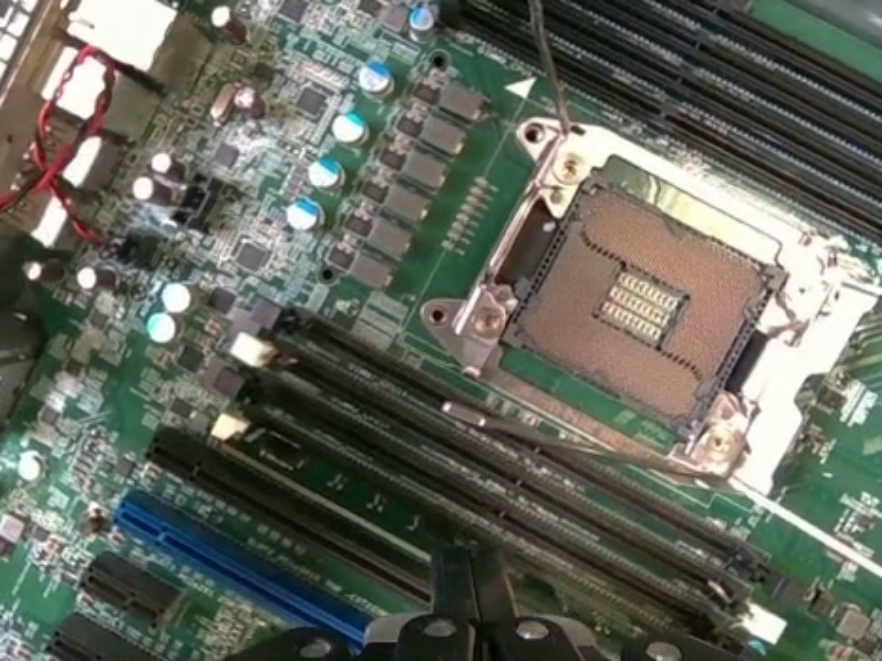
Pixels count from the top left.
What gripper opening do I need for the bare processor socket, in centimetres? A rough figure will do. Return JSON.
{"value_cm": 6}
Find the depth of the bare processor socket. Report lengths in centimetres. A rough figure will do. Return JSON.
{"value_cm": 20}
